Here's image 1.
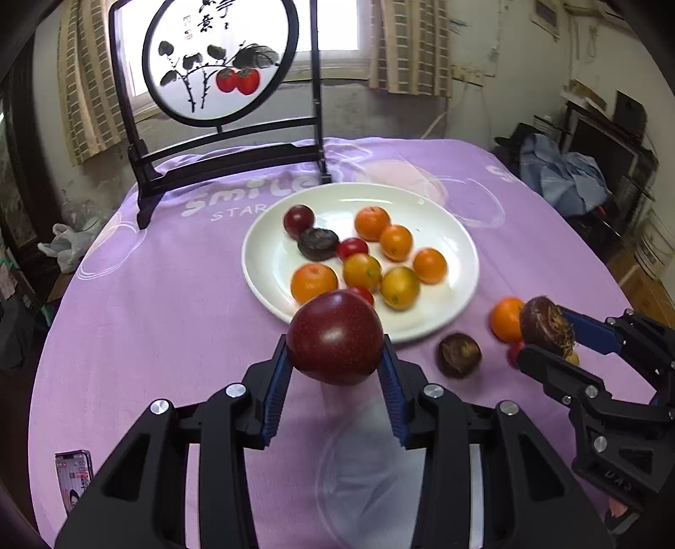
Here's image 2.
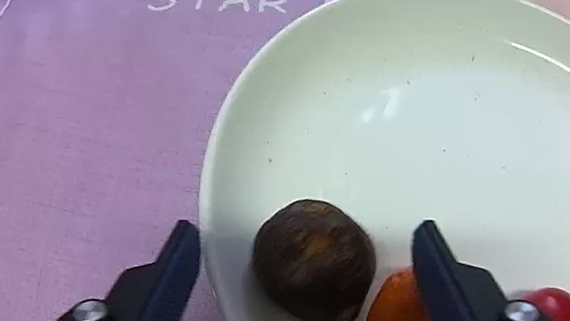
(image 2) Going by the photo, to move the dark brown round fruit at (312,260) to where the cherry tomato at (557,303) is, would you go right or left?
Right
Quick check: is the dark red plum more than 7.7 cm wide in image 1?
No
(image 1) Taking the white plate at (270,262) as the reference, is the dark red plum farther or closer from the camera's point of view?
Closer
